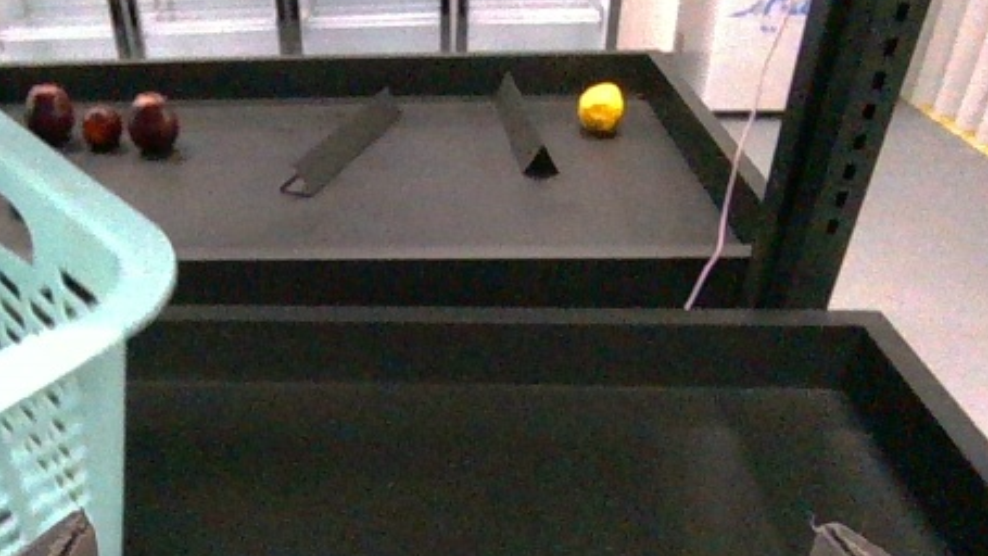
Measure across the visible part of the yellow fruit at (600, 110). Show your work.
True size ~ 8.2 cm
Endpoints: (600, 83), (600, 137)
Apparent size = 137 - 83 = 54 px
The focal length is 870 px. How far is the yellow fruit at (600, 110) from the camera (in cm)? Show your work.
Depth = focal length * true size / apparent size = 870 * 8.2 / 54 = 132.1 cm
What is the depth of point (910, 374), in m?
0.714
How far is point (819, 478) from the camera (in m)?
0.697
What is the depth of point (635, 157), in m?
1.254
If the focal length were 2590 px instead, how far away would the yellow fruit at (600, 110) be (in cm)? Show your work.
Depth = focal length * true size / apparent size = 2590 * 8.2 / 54 = 393.3 cm
